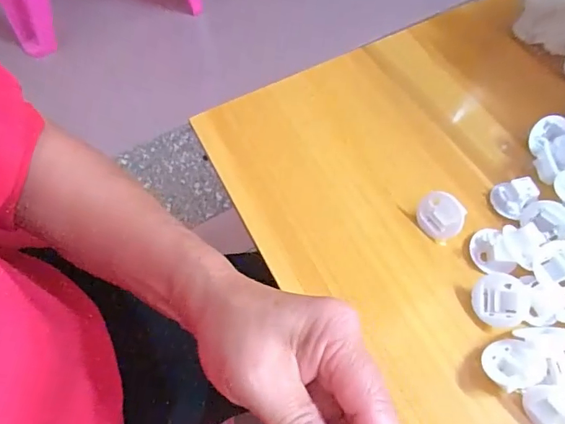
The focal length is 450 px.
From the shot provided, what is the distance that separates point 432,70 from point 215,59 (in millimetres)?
1175

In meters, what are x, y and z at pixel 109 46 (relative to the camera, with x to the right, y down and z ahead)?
(-0.619, -0.592, 1.635)

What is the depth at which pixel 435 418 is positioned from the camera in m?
0.266

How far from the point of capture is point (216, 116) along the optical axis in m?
0.386

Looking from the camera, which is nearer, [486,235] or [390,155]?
[486,235]

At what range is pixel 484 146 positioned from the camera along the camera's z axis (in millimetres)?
359

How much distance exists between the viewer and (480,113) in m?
0.378

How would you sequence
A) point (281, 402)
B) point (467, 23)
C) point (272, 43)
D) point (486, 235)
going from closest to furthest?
point (281, 402), point (486, 235), point (467, 23), point (272, 43)

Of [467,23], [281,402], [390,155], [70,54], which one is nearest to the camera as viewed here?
[281,402]

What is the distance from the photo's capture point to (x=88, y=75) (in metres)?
1.698

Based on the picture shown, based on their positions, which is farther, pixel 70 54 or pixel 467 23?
pixel 70 54

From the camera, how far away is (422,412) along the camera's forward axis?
0.267m

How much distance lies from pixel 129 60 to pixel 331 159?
1.506 meters

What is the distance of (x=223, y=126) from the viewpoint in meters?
0.382

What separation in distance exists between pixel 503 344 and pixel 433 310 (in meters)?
0.045

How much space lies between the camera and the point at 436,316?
29.4 cm

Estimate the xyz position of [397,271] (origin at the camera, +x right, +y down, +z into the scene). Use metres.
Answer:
(0.079, 0.041, 0.311)

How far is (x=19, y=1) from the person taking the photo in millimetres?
1104

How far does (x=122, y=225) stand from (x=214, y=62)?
1.299m

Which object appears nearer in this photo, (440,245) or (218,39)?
(440,245)

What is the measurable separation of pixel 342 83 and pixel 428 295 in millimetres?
196

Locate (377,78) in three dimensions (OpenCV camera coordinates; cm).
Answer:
(8.3, -11.7, 39.9)

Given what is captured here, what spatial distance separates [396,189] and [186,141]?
0.740 m
